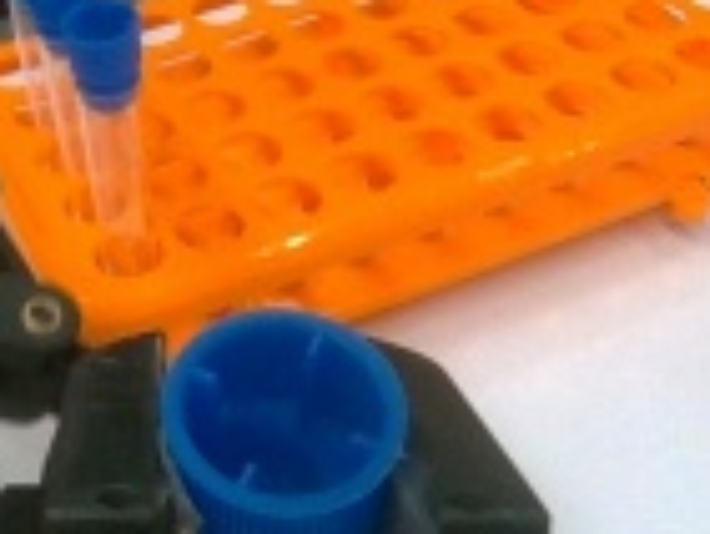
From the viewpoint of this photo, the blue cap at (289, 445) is 10 cm away.
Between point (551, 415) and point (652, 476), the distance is 3 cm.
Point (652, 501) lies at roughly 29 cm from the camera.
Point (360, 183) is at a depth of 30 cm.
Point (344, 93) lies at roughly 32 cm from the camera.
